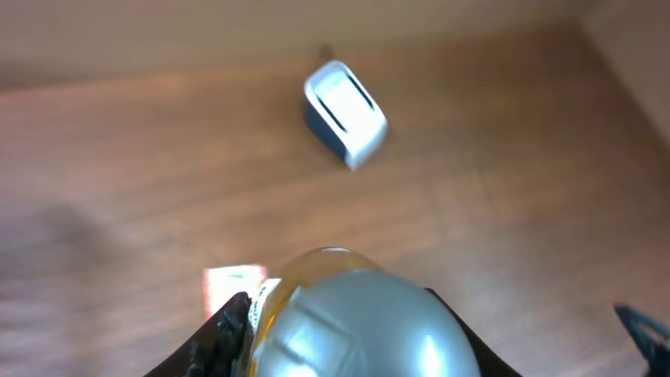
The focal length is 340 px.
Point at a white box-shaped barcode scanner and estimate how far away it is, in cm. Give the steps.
Pixel: (345, 118)
Opposite edges: (311, 76), (373, 150)
Apparent size = √((373 - 311)² + (150 - 76)²) = 97 px
Actual size ≈ 14.6 cm
Distance from the camera = focal length × actual size / apparent size = 340 × 14.6 / 97 = 51.2 cm
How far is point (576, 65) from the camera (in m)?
0.743
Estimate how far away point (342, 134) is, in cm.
48.0
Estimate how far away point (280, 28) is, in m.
0.542
